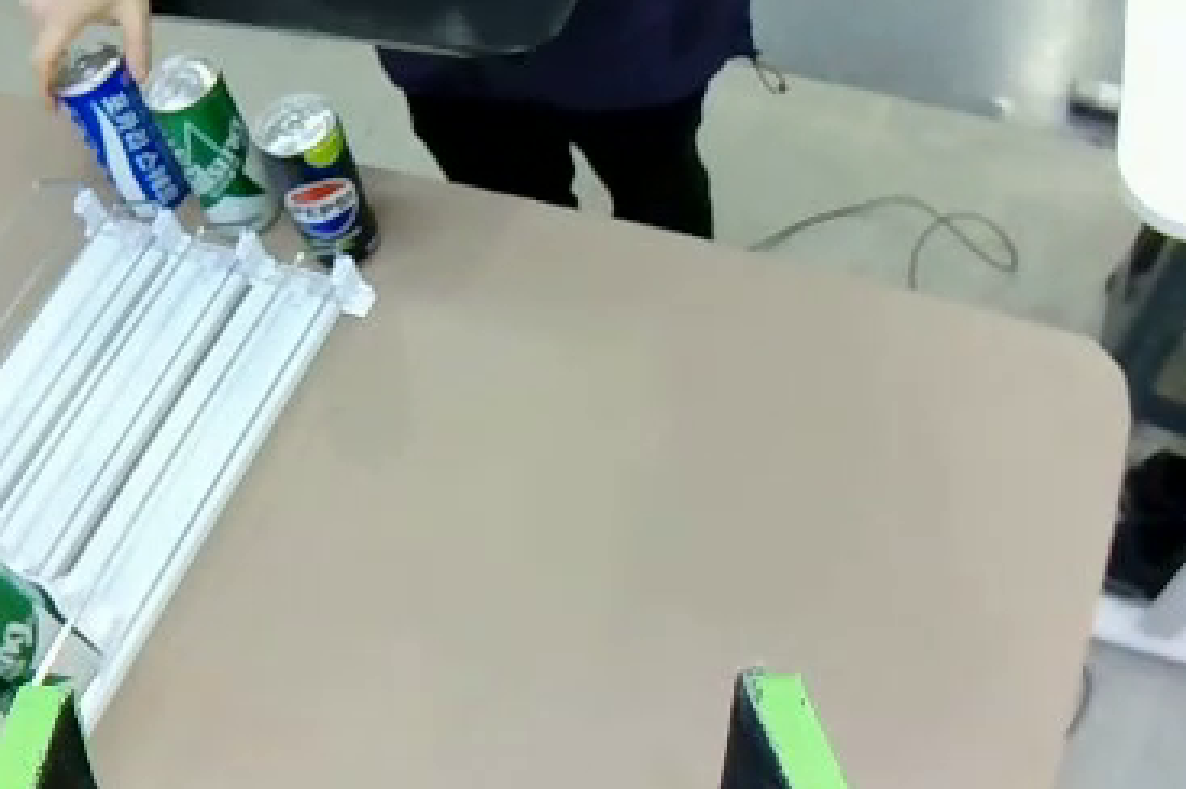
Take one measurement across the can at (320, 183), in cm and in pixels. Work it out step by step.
Actual size ≈ 10.9 cm
Endpoints: (286, 97), (348, 253)
Size in pixels = √((348 - 286)² + (253 - 97)²) = 168 px
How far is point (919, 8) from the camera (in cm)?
202.7
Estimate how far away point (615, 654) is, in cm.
58.5
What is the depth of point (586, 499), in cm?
64.0
